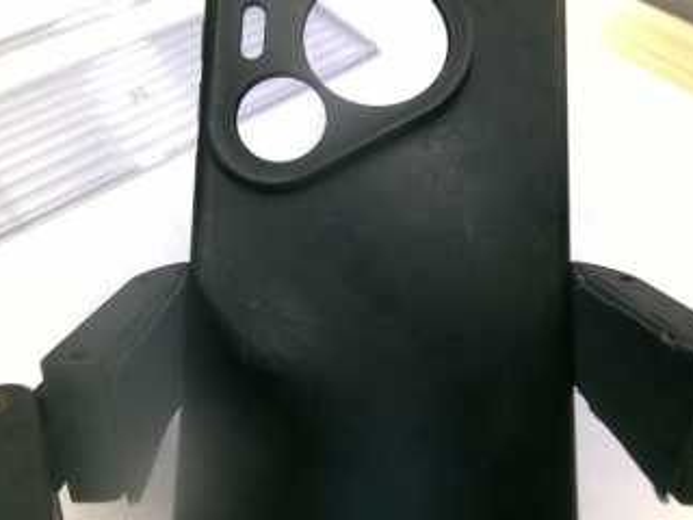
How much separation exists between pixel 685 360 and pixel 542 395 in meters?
0.023

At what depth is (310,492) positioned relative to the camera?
3.04 inches

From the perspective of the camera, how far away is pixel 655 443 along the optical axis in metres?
0.069

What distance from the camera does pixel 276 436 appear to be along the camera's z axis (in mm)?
77

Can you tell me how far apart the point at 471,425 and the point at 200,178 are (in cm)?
6.2

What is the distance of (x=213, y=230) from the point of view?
8.0cm

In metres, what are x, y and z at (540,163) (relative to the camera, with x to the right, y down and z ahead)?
(0.033, -0.017, 0.082)

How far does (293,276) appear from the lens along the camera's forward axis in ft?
0.259

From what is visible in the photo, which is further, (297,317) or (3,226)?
(3,226)

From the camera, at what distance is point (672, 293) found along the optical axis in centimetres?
18.4

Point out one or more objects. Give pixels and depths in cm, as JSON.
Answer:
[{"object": "case", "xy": [384, 217], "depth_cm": 8.0}, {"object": "bin", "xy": [5, 152], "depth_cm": 21.3}]

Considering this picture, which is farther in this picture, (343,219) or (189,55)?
(189,55)

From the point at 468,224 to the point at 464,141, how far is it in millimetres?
14

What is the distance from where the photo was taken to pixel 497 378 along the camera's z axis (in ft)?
0.258

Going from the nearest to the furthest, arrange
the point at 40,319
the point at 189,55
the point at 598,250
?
the point at 40,319, the point at 598,250, the point at 189,55

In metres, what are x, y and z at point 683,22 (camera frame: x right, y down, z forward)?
(0.224, -0.158, 0.317)

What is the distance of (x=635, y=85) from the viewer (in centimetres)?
24.8

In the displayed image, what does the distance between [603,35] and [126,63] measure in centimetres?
29.4
